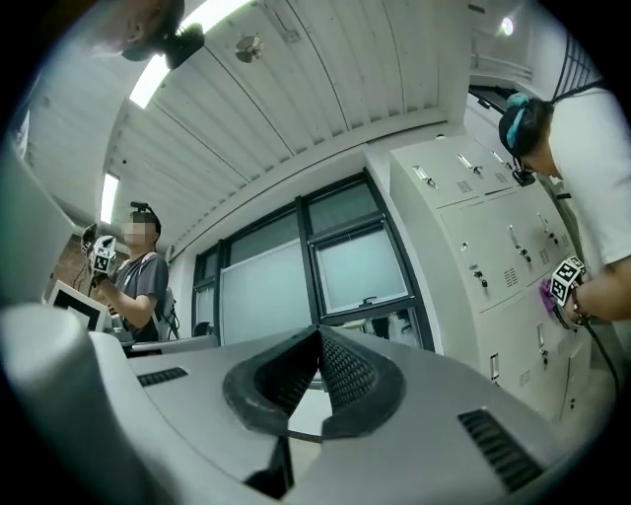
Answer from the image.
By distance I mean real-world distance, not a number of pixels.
**Kindly provide the distance between pixel [272, 264] and pixel [220, 312]. Round it.**
approximately 1.2 m

**distance camera pixel [431, 344]
Round it.**
approximately 0.9 m

**How far into the scene is pixel [329, 122], counting from the camera? Round it.**
approximately 1.4 m

